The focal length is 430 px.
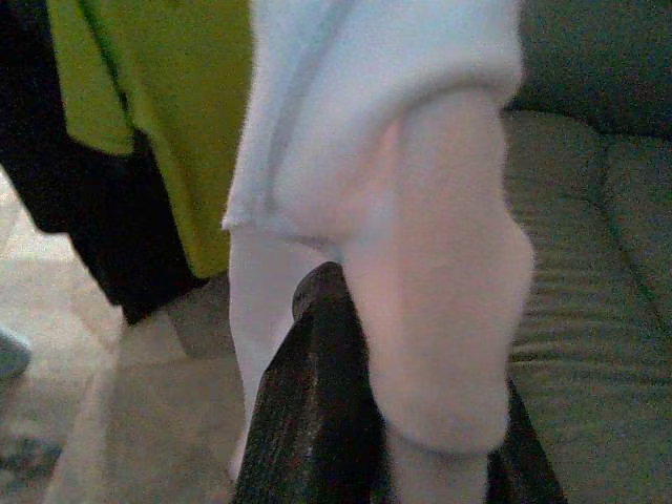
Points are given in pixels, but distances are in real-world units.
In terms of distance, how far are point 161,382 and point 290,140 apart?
83.3 centimetres

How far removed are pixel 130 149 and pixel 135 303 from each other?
407mm

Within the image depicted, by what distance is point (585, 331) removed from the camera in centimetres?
39.0

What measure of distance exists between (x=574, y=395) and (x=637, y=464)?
0.06m

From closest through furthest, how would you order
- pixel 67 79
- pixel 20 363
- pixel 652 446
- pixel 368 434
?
pixel 368 434, pixel 652 446, pixel 67 79, pixel 20 363

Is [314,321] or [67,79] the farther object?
[67,79]

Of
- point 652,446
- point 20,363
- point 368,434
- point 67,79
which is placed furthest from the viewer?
point 20,363

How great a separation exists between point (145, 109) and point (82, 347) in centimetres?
56.0

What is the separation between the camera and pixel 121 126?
19.37 inches

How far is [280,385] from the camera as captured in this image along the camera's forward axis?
65 mm

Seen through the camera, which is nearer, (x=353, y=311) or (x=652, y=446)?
(x=353, y=311)

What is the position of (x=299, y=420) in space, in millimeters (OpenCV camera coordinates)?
(-5, 24, 57)

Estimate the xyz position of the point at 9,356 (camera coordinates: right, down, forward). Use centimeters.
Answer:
(-59.2, 19.7, 76.5)

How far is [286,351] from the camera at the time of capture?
0.224 feet

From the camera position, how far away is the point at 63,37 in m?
0.42

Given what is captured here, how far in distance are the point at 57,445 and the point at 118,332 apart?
0.22m

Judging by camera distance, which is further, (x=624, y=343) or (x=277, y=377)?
(x=624, y=343)

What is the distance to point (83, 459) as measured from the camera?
695 mm

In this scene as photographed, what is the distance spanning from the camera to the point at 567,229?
18.47 inches

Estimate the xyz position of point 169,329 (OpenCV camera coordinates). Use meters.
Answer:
(-0.333, 0.164, 0.849)

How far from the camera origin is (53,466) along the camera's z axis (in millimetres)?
688

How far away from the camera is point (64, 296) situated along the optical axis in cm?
89.8
